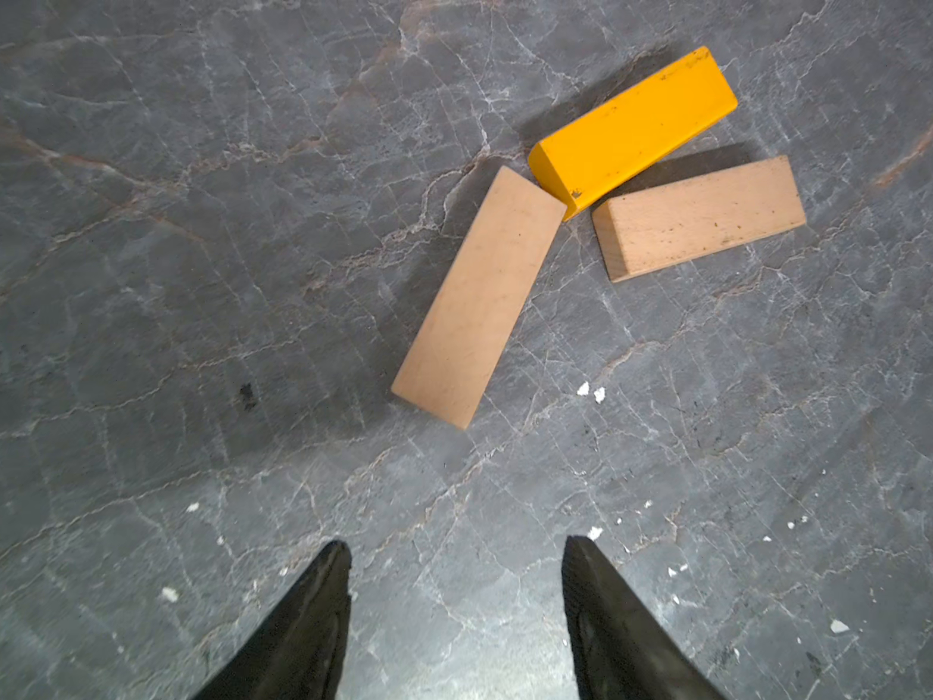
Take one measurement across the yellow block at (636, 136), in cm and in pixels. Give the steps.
Physical size ≈ 3.0 cm
Edges: (611, 98), (654, 163)
Apparent size = sqrt((654 - 611)^2 + (163 - 98)^2) = 78 px
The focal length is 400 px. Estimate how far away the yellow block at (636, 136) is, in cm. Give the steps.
Depth = focal length * physical size / apparent size = 400 * 3.0 / 78 = 15.4 cm
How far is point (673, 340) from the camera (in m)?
0.170
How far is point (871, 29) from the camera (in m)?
0.204
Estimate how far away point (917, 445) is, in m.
0.188
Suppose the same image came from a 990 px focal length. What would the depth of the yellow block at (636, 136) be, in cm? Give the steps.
Depth = focal length * physical size / apparent size = 990 * 3.0 / 78 = 38.1 cm
